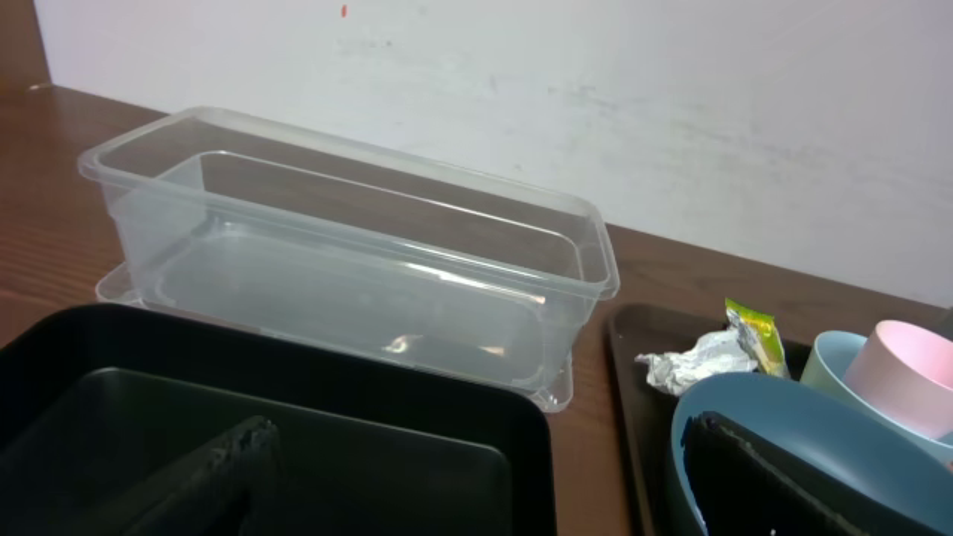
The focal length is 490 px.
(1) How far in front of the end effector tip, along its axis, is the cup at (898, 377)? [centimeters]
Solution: 18.8 centimeters
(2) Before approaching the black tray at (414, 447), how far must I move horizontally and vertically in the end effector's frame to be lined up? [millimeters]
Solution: 38 millimeters to the left; 144 millimeters down
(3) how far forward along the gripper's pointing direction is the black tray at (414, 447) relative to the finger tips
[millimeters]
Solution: 135 millimeters
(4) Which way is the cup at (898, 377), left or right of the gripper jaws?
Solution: right
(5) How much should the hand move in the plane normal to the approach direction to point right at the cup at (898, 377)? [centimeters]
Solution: 28.3 centimeters to the right; 13.6 centimeters down
